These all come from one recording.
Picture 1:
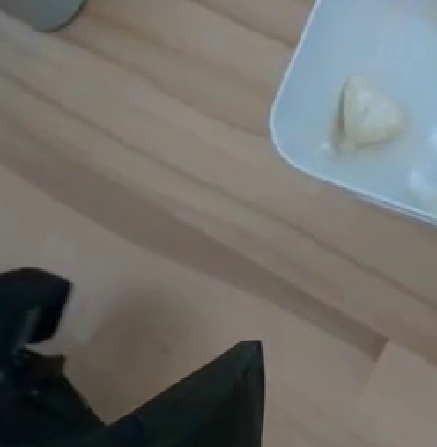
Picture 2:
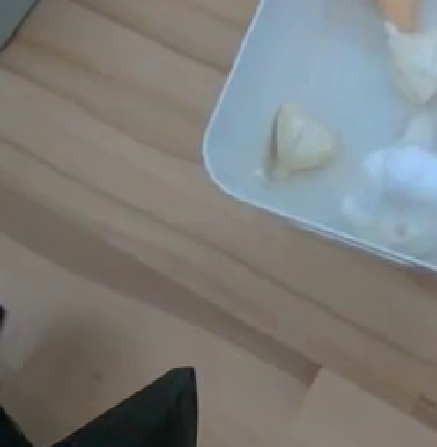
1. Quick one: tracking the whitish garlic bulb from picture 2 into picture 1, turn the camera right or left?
right
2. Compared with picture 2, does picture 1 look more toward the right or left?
left
